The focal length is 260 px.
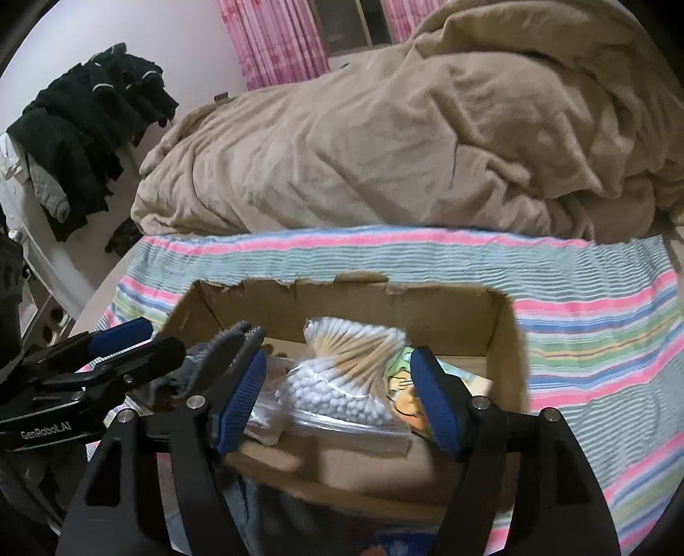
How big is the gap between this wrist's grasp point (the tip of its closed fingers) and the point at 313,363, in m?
0.023

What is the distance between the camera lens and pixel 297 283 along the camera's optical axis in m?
0.183

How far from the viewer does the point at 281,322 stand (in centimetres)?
21.2

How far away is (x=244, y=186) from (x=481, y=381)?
0.383m

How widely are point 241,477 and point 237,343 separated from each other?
0.327 feet

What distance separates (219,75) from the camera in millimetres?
1784

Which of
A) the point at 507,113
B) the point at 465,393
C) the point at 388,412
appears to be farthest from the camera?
the point at 507,113

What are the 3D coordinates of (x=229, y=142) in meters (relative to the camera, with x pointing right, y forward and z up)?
(-0.202, 0.415, 0.259)

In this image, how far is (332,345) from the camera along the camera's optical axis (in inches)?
6.33

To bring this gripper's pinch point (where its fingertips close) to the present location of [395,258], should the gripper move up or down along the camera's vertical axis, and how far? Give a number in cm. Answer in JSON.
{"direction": "up", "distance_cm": 5.8}

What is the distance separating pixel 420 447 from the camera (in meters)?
0.136

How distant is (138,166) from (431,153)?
1651mm

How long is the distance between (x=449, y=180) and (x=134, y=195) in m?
1.922

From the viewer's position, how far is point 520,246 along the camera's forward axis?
21.6cm

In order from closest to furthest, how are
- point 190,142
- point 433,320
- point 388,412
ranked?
point 388,412
point 433,320
point 190,142

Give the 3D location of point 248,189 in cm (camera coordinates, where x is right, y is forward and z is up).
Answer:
(-13.3, 36.1, 13.6)

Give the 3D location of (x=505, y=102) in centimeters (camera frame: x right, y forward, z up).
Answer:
(16.9, 17.9, 18.0)

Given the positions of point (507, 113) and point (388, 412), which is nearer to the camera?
point (388, 412)

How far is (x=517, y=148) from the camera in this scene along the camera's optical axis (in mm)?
201

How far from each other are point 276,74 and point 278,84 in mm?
108

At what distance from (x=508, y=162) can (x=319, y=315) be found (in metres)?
0.242

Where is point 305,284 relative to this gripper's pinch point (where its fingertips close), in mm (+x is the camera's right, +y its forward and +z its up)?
(-23, 51, 34)

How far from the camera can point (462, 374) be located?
0.137 m

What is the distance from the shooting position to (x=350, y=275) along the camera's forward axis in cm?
16.6

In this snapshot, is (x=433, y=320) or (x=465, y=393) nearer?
(x=465, y=393)

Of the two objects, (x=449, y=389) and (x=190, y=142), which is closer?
(x=449, y=389)

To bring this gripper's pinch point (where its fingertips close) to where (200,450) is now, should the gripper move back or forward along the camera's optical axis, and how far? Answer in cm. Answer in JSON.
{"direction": "back", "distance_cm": 7.8}
